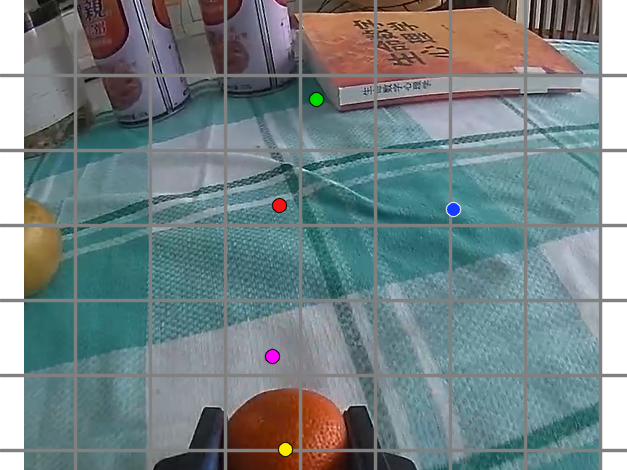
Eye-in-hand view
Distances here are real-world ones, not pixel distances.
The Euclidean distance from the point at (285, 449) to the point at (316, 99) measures 0.261 meters.
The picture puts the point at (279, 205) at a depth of 0.219 meters.
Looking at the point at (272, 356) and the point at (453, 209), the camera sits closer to the point at (272, 356).
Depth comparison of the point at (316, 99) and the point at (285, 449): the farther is the point at (316, 99).
